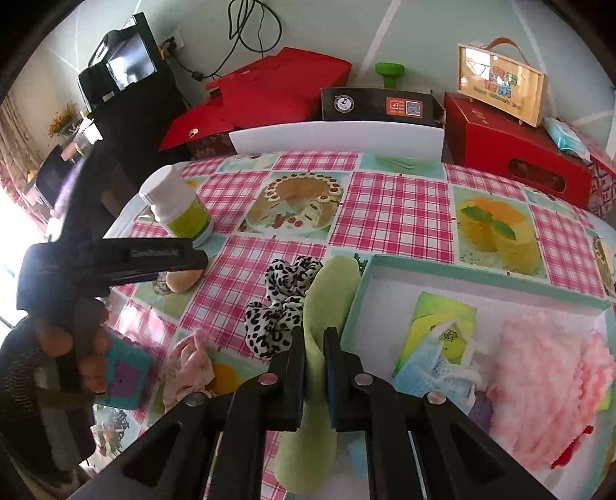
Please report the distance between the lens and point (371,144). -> 33.5 cm
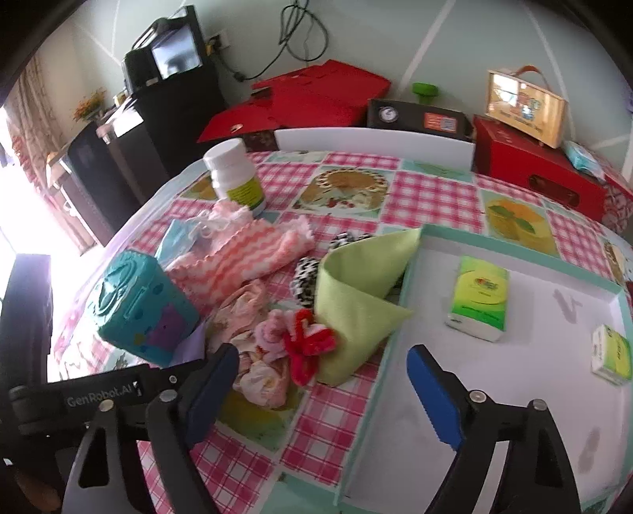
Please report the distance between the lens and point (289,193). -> 33.1 cm
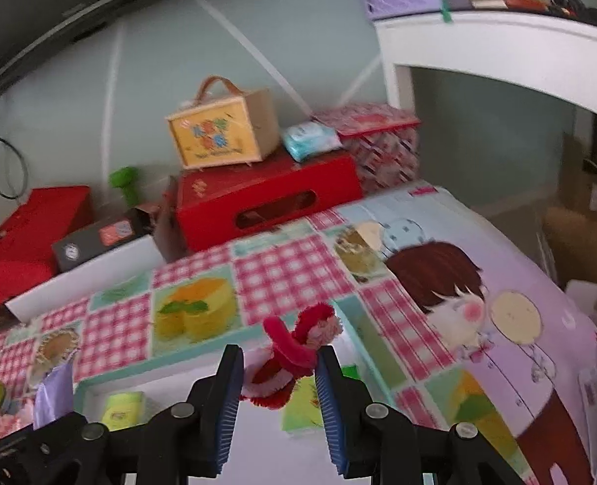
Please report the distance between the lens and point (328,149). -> 54.7 cm
